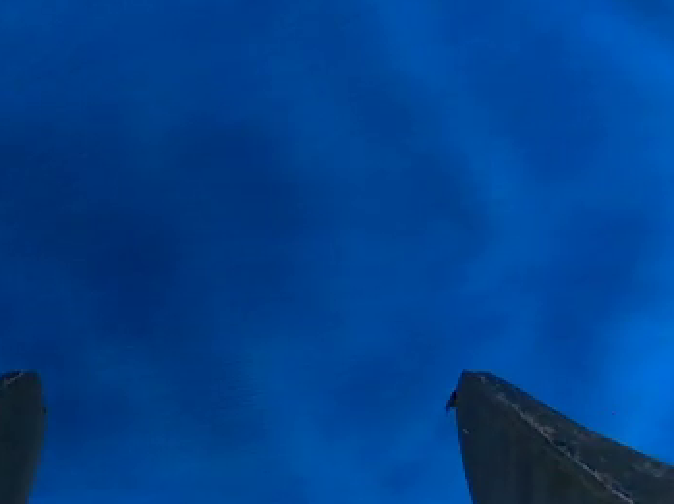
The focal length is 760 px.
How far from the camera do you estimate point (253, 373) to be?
0.630 feet

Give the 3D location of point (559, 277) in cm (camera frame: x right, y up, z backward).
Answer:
(6.2, -0.7, -21.9)

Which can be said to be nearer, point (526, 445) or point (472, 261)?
point (526, 445)

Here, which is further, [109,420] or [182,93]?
[109,420]

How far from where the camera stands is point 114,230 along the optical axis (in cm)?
16.5

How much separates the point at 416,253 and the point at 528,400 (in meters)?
0.08

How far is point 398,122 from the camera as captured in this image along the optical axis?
0.598 ft

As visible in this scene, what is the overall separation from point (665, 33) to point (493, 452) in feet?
0.42

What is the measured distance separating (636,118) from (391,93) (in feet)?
0.24

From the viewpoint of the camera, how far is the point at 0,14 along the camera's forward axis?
0.465 ft

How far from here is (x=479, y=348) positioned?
21.8 cm

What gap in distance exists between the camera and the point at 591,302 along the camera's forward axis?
228mm

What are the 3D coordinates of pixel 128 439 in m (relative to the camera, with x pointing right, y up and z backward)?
(-0.053, -0.047, -0.185)

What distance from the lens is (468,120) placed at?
0.620ft

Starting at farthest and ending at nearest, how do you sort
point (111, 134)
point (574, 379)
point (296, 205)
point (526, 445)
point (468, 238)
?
point (574, 379)
point (468, 238)
point (296, 205)
point (111, 134)
point (526, 445)

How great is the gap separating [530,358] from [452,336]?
3.0 centimetres

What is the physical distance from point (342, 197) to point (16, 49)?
0.08m

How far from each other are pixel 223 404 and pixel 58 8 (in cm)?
10.1

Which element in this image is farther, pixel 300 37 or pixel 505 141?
pixel 505 141

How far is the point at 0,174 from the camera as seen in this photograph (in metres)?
0.15

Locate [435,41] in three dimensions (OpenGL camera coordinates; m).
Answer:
(0.022, 0.048, -0.178)

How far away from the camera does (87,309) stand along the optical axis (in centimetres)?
16.9

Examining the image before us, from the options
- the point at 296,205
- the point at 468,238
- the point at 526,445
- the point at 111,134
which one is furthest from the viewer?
the point at 468,238
